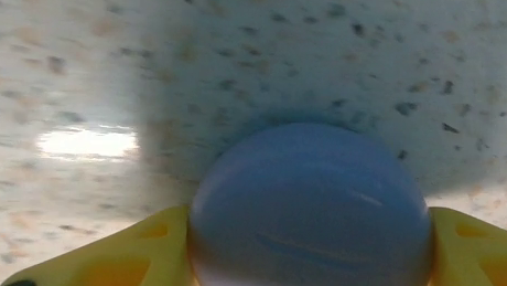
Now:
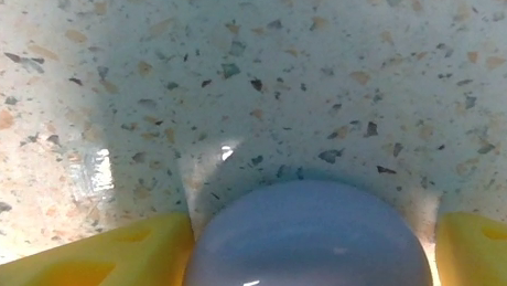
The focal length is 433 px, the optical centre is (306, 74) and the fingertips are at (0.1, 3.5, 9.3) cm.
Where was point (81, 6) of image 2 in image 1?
out of view
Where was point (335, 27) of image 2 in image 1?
out of view
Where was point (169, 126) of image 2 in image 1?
[264, 57]
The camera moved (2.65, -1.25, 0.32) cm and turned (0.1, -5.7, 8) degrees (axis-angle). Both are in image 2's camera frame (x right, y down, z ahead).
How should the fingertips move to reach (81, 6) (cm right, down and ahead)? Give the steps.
In image 1: out of view, so can't triangulate
Depth by eye ~ 7.5 cm
Right of the camera = (x - centre x) * depth / focal length = (81 - 306) * 7.5 / 433 = -3.9 cm
Down from the camera = (y - centre y) * depth / focal length = (6 - 74) * 7.5 / 433 = -1.2 cm
Offset = (right, down, depth) - fingertips = (-3.9, -1.2, 7.5) - (0.1, 3.5, 9.3) = (-4.0, -4.7, -1.8) cm
Between the fingers? no
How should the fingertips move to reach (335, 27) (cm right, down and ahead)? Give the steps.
In image 1: out of view, so can't triangulate
Depth by eye ~ 7.8 cm
Right of the camera = (x - centre x) * depth / focal length = (335 - 306) * 7.8 / 433 = 0.5 cm
Down from the camera = (y - centre y) * depth / focal length = (27 - 74) * 7.8 / 433 = -0.8 cm
Offset = (right, down, depth) - fingertips = (0.5, -0.8, 7.8) - (0.1, 3.5, 9.3) = (0.4, -4.3, -1.5) cm
Between the fingers? no
